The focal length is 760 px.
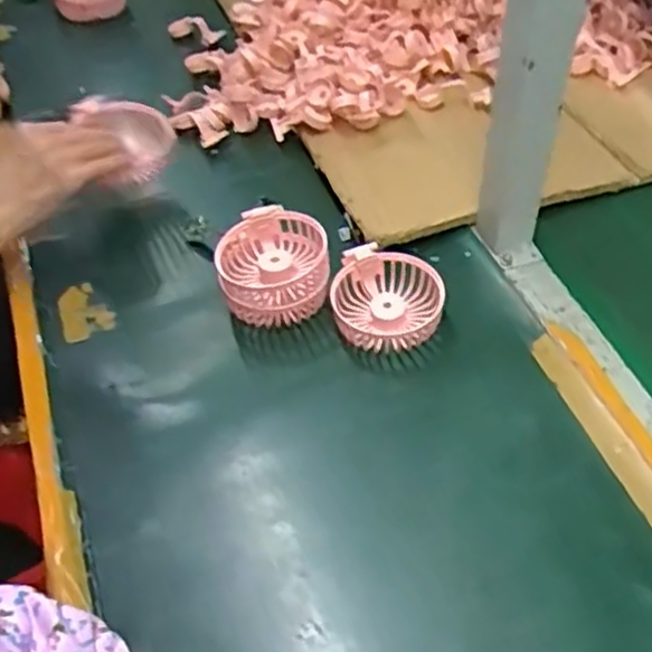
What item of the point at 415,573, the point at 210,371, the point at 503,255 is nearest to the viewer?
the point at 415,573

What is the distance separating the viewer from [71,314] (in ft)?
2.078

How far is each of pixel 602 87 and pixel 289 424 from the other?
52.7 cm

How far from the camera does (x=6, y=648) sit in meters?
0.355

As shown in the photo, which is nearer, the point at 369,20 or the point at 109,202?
the point at 109,202

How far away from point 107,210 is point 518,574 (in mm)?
480

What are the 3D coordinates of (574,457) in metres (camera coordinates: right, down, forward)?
(0.175, 0.093, 0.527)

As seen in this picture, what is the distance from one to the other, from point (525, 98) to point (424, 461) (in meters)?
0.278

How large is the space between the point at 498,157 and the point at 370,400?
0.741ft

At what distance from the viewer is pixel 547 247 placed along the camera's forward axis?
2.265 ft

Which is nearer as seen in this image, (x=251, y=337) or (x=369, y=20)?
(x=251, y=337)

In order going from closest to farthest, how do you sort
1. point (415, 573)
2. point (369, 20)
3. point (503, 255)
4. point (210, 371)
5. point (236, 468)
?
1. point (415, 573)
2. point (236, 468)
3. point (210, 371)
4. point (503, 255)
5. point (369, 20)

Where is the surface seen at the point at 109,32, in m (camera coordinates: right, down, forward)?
(-0.254, -0.343, 0.916)

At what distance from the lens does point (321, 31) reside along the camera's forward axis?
0.818 metres

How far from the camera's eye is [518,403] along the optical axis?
0.562m

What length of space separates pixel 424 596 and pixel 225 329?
10.24 inches

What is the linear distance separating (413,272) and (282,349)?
0.127m

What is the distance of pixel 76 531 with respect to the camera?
50.6 cm

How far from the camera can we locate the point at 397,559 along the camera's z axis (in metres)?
0.491

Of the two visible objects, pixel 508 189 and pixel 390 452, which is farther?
pixel 508 189

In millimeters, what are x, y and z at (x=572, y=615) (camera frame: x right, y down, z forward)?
(152, 179, 459)

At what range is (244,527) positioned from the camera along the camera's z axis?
20.02 inches

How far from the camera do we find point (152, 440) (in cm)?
56.8
